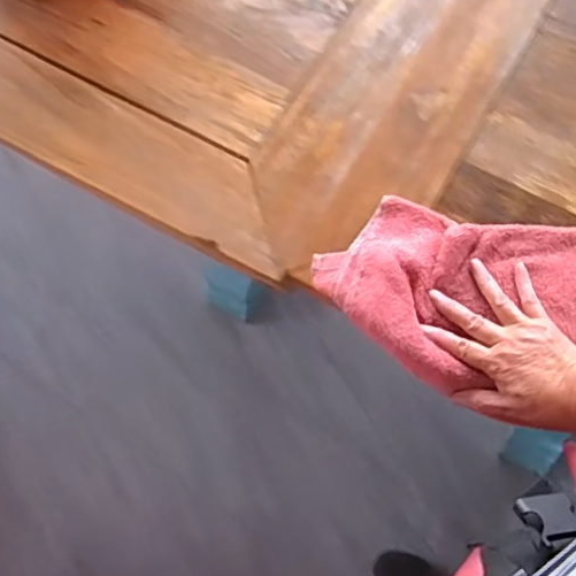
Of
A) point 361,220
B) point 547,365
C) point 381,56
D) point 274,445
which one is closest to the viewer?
point 547,365

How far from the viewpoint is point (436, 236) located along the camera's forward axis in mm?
704

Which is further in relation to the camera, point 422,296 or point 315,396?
point 315,396

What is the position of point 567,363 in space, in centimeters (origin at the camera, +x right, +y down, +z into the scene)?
(26.3, 7.1, 58.7)

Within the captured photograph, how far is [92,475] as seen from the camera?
5.336ft

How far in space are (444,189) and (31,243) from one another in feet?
4.479

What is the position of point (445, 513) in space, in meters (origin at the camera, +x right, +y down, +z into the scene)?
(0.367, 0.522, 1.478)

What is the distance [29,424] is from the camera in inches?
65.99

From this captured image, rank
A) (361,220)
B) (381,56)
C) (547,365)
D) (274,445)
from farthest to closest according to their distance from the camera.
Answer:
(274,445) → (381,56) → (361,220) → (547,365)

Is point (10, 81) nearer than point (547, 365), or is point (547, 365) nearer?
point (547, 365)

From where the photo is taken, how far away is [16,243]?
1.850 meters

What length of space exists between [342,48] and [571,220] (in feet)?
1.167

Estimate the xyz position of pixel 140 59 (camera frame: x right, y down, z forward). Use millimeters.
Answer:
(-169, -278, 879)

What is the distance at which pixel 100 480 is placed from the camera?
63.73 inches

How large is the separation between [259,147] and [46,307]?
1129 millimetres

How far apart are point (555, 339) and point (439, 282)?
0.444 feet

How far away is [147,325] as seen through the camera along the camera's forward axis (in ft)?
5.657

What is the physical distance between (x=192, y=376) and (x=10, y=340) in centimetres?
44.6

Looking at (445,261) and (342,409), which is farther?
(342,409)

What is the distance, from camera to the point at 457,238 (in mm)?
688

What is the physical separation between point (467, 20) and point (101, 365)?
4.025 ft

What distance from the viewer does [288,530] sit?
1519 millimetres

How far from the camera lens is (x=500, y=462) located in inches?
57.39
